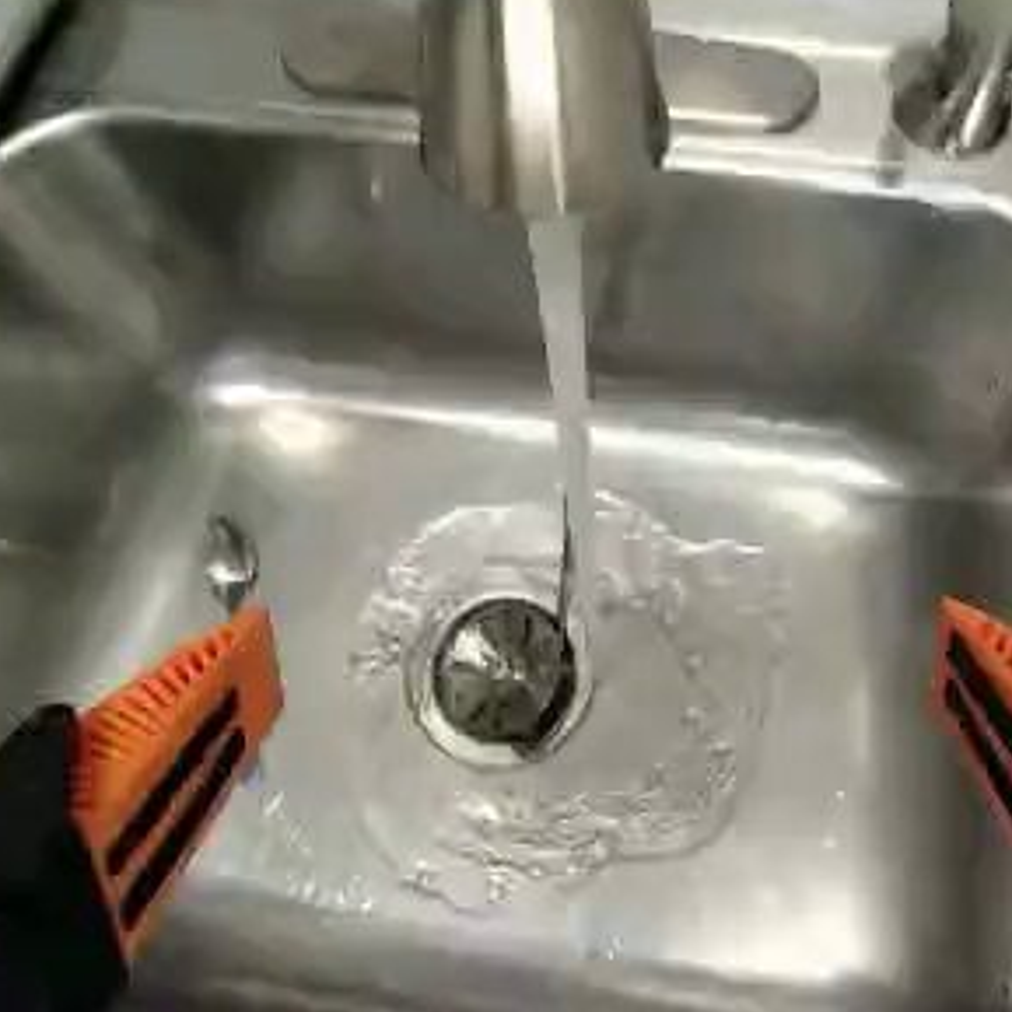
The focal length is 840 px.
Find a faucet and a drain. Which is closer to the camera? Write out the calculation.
Faucet: at (541, 82), depth: about 15.9 cm
Drain: at (502, 688), depth: about 50.7 cm
Depths: 15.9 < 50.7
Closer to the camera: faucet
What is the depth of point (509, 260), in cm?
45.1
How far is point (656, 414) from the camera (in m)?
0.529
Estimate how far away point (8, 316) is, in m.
0.413
